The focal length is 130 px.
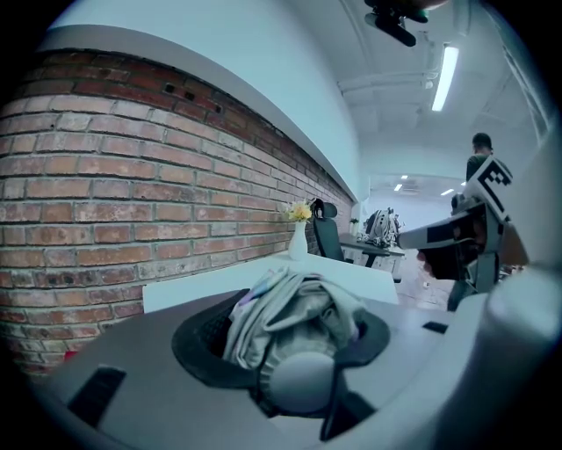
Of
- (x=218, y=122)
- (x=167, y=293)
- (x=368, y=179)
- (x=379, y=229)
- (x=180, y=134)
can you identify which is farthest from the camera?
(x=368, y=179)

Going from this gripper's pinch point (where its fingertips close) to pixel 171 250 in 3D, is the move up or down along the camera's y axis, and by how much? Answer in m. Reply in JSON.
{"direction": "down", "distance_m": 0.025}

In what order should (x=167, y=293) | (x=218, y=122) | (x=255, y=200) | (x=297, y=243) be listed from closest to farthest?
(x=167, y=293) → (x=218, y=122) → (x=255, y=200) → (x=297, y=243)

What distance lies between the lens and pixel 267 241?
2.289 feet

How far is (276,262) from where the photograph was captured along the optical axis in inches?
25.05

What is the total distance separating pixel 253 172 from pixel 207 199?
246 millimetres

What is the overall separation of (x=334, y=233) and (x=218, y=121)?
1.109m

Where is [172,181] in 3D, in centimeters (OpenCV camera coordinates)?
(-33.0, -13.3, 32.9)

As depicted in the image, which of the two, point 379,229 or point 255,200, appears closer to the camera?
point 255,200

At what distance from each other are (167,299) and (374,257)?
140.8 cm

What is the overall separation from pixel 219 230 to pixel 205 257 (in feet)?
0.360

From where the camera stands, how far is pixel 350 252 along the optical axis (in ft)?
4.197

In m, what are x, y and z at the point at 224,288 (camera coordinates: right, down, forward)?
(-0.174, 0.196, 0.370)

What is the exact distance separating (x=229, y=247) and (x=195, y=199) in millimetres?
229

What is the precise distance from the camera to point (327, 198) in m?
1.385

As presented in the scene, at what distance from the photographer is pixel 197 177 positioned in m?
0.388

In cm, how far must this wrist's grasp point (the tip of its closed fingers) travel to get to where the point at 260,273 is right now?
42.5

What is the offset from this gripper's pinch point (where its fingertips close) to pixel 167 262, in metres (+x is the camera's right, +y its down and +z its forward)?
(-0.365, 0.064, 0.226)

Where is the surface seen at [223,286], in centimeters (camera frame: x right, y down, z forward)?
(-18.0, 19.4, 37.6)

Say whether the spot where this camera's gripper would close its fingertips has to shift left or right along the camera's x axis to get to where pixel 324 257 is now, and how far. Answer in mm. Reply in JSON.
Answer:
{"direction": "right", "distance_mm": 282}

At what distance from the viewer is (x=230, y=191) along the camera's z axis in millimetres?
498

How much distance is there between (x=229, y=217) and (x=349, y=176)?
70.04 inches

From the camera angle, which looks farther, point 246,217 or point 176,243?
point 246,217

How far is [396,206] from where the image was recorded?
5.245 m

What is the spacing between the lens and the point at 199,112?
34.1 centimetres

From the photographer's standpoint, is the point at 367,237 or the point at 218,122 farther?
the point at 367,237

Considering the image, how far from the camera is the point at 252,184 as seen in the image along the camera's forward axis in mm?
578
